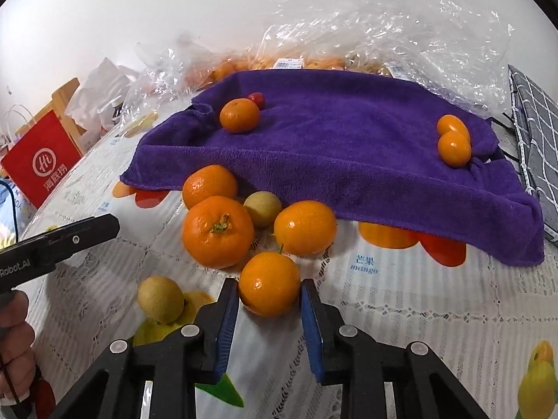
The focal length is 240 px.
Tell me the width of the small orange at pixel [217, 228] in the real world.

around 4.0cm

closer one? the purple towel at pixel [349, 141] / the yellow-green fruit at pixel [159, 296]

the yellow-green fruit

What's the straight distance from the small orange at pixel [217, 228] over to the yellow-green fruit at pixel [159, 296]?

around 5.0cm

